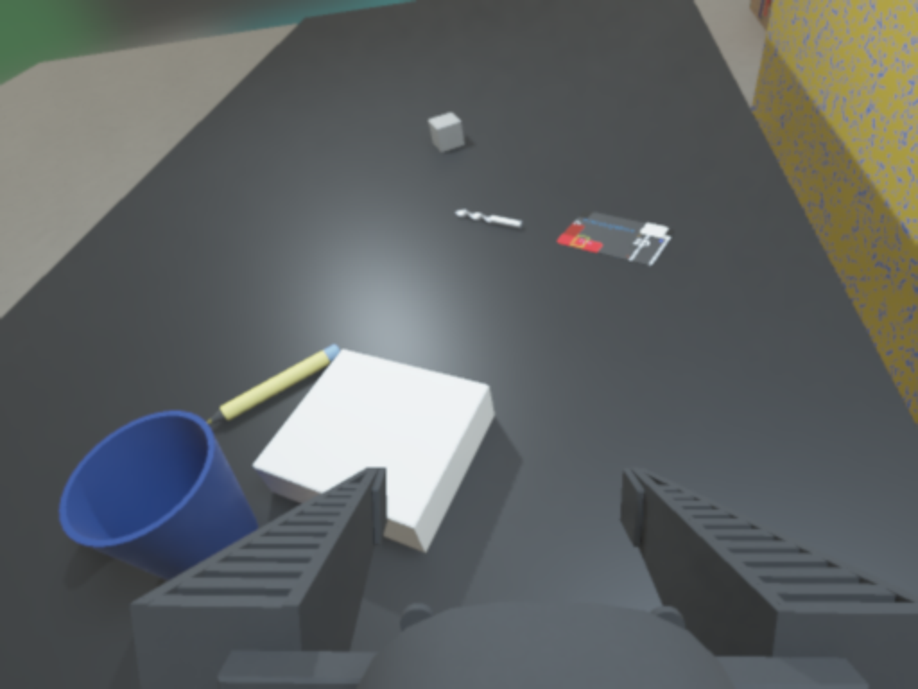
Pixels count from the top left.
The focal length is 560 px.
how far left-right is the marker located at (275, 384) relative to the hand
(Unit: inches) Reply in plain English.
The lateral move that lines the hand up with the marker located at (275, 384) is 6.1 in to the left.
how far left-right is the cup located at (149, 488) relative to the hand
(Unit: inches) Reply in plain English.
The lateral move that lines the hand up with the cup located at (149, 488) is 7.7 in to the left.
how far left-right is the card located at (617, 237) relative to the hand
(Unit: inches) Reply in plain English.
The lateral move that lines the hand up with the card located at (617, 237) is 4.7 in to the right.
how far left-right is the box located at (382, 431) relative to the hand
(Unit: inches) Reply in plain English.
The lateral move that lines the hand up with the box located at (382, 431) is 2.5 in to the left.
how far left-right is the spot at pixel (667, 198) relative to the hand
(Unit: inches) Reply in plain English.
The lateral move that lines the hand up with the spot at pixel (667, 198) is 6.8 in to the right.
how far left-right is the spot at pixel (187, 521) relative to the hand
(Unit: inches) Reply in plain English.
The lateral move that lines the hand up with the spot at pixel (187, 521) is 5.8 in to the left.
